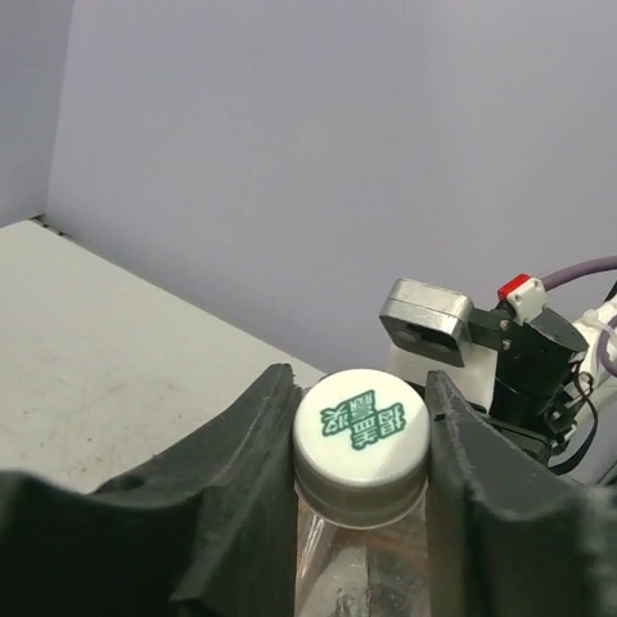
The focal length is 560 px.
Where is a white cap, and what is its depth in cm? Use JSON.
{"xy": [360, 417], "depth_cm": 11.6}
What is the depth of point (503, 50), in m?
0.705
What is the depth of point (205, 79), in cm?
79.1
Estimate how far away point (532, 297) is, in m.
0.334
